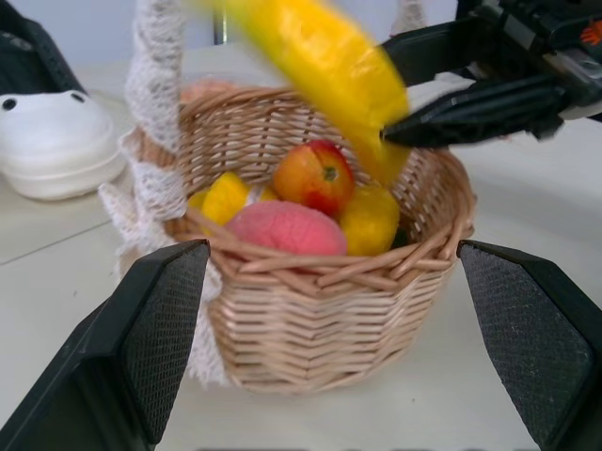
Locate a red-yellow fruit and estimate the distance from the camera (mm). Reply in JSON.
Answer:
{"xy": [316, 173], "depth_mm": 228}

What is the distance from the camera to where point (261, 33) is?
0.475 feet

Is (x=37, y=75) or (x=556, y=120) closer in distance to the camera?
(x=556, y=120)

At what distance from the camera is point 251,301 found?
6.29 inches

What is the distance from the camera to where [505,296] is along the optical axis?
0.08 metres

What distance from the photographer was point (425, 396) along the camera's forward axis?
0.660 ft

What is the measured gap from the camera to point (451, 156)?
0.786 feet

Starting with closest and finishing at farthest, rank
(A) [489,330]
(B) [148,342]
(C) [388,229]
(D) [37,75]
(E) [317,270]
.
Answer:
1. (B) [148,342]
2. (A) [489,330]
3. (E) [317,270]
4. (C) [388,229]
5. (D) [37,75]

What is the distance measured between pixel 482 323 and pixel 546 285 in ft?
0.09

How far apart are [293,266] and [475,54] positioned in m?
0.15

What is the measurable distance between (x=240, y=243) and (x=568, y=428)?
116 millimetres

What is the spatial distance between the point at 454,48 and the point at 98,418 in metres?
0.21

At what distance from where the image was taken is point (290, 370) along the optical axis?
7.56 inches

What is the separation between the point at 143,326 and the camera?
0.211 feet

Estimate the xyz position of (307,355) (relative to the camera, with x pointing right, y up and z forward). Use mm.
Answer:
(3, -64, 183)

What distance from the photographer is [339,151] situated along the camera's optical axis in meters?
0.24

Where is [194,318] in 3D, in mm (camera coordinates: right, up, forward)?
(-26, -23, 92)

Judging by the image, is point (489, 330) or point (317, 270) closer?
point (489, 330)
